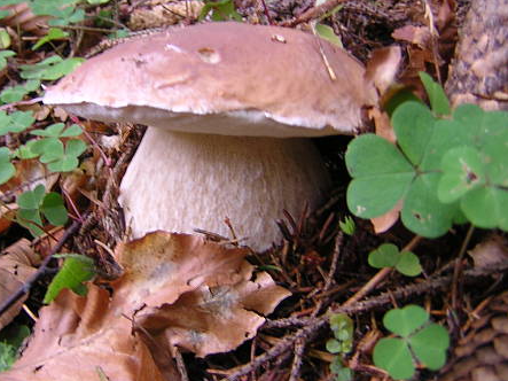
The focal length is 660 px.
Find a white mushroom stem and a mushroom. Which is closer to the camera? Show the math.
White mushroom stem: at (220, 185), depth ≈ 25.2 cm
Mushroom: at (220, 123), depth ≈ 21.1 cm
Depths: 21.1 < 25.2
Closer: mushroom
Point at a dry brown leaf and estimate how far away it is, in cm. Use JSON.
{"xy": [78, 352], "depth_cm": 22.7}
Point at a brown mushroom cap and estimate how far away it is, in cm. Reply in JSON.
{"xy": [223, 82], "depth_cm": 20.6}
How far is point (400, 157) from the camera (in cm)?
19.4
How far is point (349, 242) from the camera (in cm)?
22.6
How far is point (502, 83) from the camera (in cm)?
19.4
